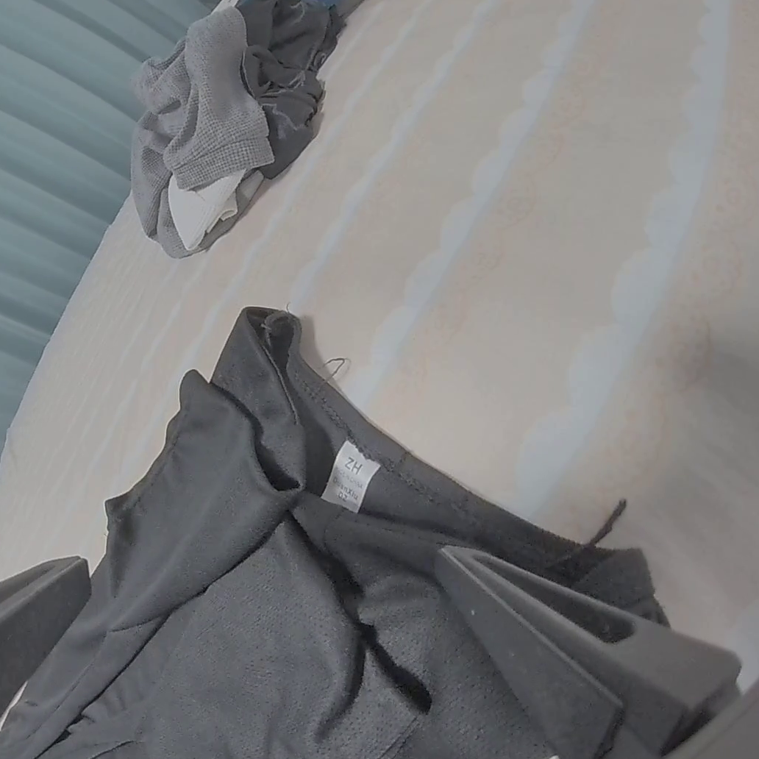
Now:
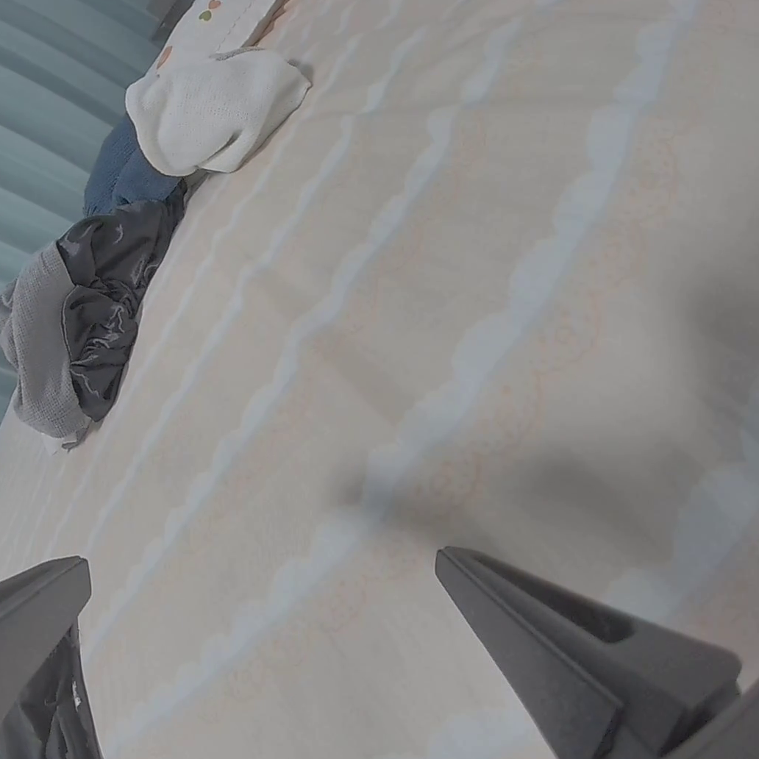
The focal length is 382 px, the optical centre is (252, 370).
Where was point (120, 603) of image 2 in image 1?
[467, 220]
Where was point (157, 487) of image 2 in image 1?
[475, 96]
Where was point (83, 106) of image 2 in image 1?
[131, 53]
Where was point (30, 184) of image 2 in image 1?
[73, 130]
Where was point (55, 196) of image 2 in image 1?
[98, 144]
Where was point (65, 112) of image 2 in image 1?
[114, 61]
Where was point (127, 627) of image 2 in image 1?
[511, 222]
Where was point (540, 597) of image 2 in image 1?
on the gripper
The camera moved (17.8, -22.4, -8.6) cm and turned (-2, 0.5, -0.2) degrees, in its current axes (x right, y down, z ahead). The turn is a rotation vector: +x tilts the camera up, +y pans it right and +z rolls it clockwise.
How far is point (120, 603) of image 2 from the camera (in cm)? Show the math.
Match in image 1: (467, 220)
Lens distortion: too large to triangulate
Estimated depth ~ 22.6 cm
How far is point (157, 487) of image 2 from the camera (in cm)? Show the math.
Match in image 1: (475, 96)
Lens distortion: too large to triangulate
Estimated depth ~ 23.8 cm
